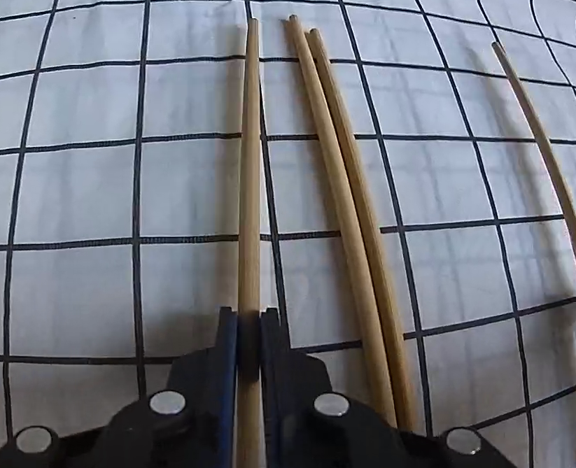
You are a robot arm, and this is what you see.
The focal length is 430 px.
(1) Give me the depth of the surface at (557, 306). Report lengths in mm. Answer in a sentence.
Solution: Along the camera's viewing axis, the surface at (557, 306) is 158 millimetres out.
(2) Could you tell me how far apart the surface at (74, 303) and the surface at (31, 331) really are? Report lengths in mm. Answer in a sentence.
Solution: The Euclidean distance from the surface at (74, 303) to the surface at (31, 331) measures 18 millimetres.
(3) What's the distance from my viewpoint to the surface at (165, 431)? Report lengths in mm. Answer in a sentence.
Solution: The z-distance from the camera to the surface at (165, 431) is 69 millimetres.
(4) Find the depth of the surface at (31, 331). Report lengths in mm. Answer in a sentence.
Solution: The surface at (31, 331) sits 119 millimetres from the camera.
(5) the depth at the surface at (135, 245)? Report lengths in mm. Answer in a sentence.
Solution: From the lens, the surface at (135, 245) is about 135 millimetres away.
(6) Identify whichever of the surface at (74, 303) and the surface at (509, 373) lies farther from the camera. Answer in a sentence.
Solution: Ranking the surface at (74, 303) and the surface at (509, 373) by depth, the farther comes out as the surface at (509, 373).
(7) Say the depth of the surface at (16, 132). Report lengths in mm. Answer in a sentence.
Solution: In this image, the depth of the surface at (16, 132) is roughly 140 millimetres.
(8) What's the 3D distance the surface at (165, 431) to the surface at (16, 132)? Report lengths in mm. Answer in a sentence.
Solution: The surface at (165, 431) and the surface at (16, 132) are 133 millimetres apart.
